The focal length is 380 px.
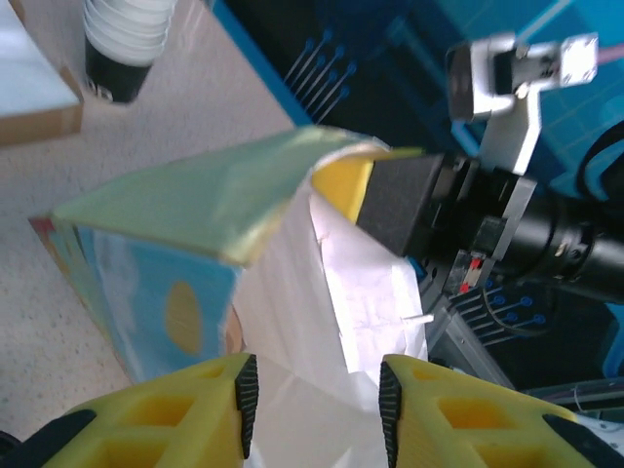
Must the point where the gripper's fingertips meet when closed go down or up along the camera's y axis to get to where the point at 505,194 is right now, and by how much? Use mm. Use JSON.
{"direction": "up", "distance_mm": 53}

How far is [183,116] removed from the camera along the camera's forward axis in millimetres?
576

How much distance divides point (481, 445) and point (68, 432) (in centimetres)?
6.2

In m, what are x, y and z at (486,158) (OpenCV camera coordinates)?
(0.100, -0.043, 0.216)

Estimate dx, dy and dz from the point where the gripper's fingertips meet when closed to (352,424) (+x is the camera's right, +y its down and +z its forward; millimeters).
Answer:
(44, 181, 331)

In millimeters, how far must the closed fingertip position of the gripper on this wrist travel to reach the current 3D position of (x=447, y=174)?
145

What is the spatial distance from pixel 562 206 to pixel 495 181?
52mm

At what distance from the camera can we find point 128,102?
517 millimetres

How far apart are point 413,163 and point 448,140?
0.465 metres

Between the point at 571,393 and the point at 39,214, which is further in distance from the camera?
the point at 571,393

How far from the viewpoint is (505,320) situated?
2.199 feet

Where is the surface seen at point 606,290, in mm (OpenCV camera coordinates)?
(166, 32, 211)

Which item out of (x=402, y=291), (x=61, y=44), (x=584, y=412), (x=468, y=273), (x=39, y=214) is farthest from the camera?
(x=584, y=412)

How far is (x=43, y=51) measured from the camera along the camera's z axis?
491 mm

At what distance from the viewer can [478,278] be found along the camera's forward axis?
0.192m

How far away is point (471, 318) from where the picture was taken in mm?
712

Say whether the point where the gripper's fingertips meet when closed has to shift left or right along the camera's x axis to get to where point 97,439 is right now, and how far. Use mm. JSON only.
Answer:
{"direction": "left", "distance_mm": 33}

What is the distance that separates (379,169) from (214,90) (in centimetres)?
52.6

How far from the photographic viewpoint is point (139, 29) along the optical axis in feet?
1.355

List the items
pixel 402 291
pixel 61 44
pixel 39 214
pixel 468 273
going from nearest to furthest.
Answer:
pixel 468 273 < pixel 402 291 < pixel 39 214 < pixel 61 44

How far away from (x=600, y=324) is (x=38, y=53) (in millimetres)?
855

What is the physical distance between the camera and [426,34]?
571 millimetres

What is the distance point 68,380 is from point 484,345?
671 mm

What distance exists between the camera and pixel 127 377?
1.260 ft

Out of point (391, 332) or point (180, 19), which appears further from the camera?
point (180, 19)

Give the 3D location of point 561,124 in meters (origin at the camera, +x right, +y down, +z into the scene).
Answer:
(0.322, -0.141, 0.486)
